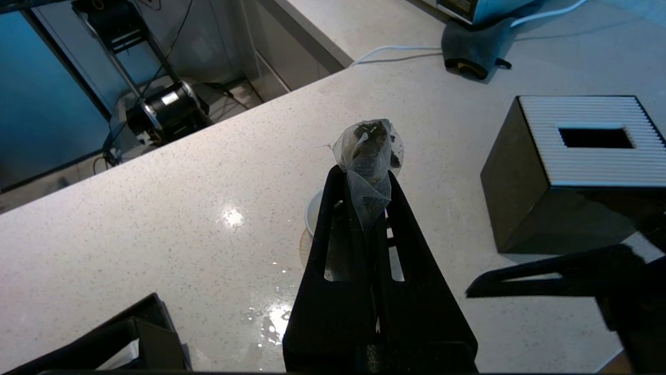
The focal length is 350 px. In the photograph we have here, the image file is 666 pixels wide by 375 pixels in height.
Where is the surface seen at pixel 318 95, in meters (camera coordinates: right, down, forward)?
(-0.025, -0.170, 0.654)

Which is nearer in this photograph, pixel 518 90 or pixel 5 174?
pixel 518 90

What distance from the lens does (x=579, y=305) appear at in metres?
0.41

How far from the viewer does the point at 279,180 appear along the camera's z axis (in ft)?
1.78

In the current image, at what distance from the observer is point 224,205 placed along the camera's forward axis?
0.52 meters

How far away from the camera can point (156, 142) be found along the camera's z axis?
1.43m

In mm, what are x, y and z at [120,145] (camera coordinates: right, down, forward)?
(-902, -179, 1484)

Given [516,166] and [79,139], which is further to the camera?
[79,139]

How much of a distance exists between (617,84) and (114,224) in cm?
90.7

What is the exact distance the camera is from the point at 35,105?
133.8 centimetres

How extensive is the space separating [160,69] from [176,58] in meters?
0.32

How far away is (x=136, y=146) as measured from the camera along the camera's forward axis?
1500mm

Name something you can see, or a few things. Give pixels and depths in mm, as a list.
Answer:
- small pale translucent tea bag [368,154]: 116 mm

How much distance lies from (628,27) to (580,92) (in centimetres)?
28.1

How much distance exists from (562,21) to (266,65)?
962 mm

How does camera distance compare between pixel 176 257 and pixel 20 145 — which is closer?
pixel 176 257

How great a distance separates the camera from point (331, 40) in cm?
76.0

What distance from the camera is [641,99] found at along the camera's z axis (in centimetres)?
63.0
